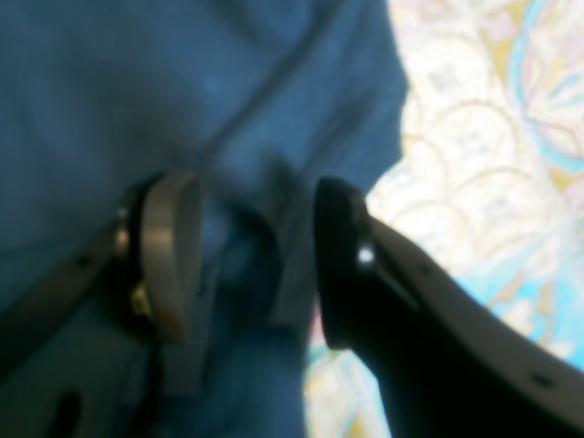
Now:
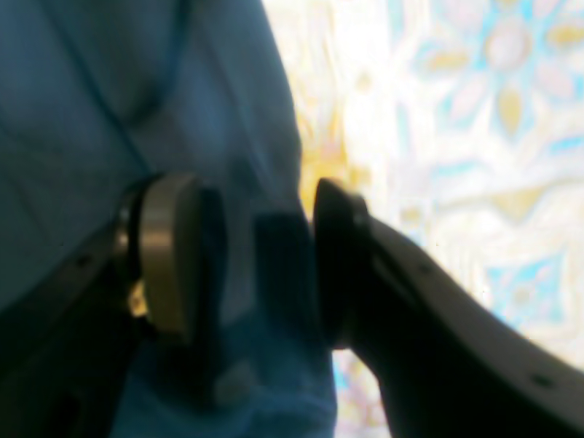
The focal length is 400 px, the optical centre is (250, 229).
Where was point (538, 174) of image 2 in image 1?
out of view
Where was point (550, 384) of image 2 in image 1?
on the gripper
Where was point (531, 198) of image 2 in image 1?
out of view
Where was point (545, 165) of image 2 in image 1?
out of view
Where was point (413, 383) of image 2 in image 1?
on the gripper
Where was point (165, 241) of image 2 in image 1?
moved
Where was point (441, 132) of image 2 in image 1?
out of view
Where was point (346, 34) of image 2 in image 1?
out of view
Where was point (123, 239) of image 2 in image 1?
on the gripper
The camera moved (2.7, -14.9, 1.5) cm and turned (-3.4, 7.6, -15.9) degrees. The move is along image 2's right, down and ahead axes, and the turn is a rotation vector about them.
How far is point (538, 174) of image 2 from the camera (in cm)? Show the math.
In image 1: out of view, so can't triangulate
Depth ≈ 14.2 cm
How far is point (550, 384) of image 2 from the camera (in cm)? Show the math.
In image 1: it moves with the camera, so can't triangulate
Depth ≈ 5.2 cm
